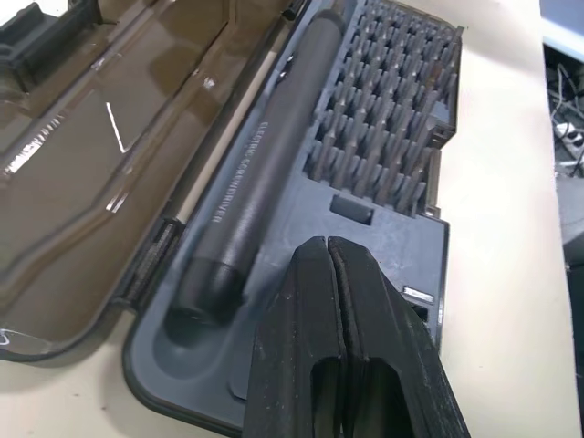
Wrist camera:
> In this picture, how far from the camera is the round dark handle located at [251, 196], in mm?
106mm.
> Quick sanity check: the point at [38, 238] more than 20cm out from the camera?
No.
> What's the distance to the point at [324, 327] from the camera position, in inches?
2.4in.
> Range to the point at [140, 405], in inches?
3.6in.
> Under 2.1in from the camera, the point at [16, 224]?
No.
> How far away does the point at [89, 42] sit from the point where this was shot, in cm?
14.4cm.
